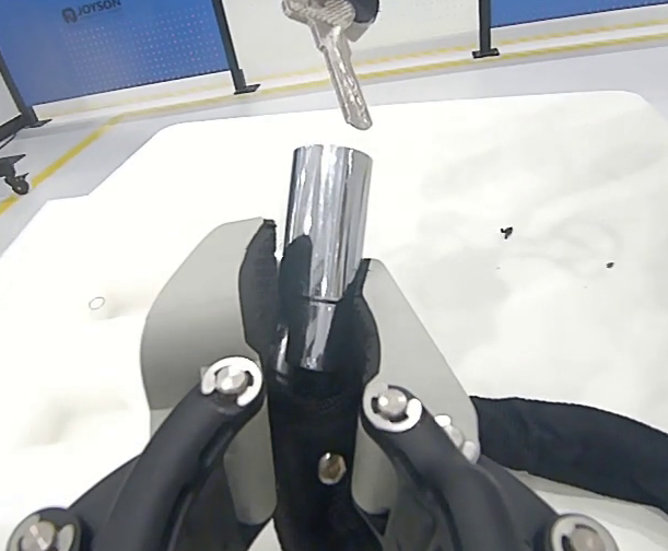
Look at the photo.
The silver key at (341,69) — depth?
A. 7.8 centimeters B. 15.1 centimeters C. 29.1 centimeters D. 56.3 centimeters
B. 15.1 centimeters
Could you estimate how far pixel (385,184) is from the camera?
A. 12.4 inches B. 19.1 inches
B. 19.1 inches
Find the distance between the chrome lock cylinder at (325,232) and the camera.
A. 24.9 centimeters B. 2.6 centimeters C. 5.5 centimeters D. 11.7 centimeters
D. 11.7 centimeters
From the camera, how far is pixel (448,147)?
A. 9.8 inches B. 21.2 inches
B. 21.2 inches
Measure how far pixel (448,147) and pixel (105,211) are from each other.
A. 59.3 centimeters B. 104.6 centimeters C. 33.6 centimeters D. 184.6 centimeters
C. 33.6 centimeters
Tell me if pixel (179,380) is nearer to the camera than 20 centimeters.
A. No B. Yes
B. Yes
